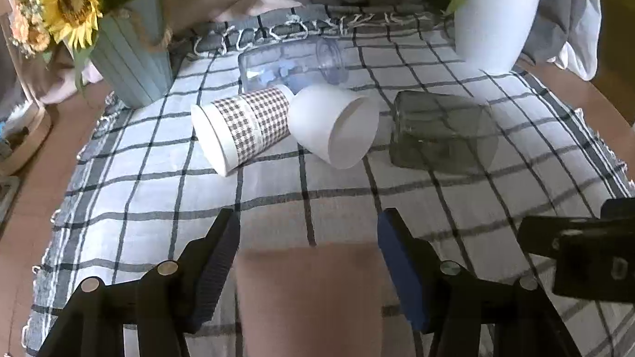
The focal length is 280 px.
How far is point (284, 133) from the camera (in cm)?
28.1
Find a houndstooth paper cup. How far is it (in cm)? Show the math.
Position in the image: (242, 128)
Endpoints: (238, 95), (255, 155)
Apparent size = √((255 − 238)² + (155 − 95)²) = 62 px
True size ≈ 5.8 cm
Depth = focal length × true size ÷ apparent size = 280 × 5.8 ÷ 62 = 26.2 cm
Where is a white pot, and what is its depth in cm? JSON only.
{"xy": [492, 21], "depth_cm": 31.2}
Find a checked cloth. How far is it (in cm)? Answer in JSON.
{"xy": [404, 197], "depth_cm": 23.6}
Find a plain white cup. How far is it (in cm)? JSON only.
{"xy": [335, 125], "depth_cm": 22.2}
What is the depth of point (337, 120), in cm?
22.1
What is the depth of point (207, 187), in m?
0.260
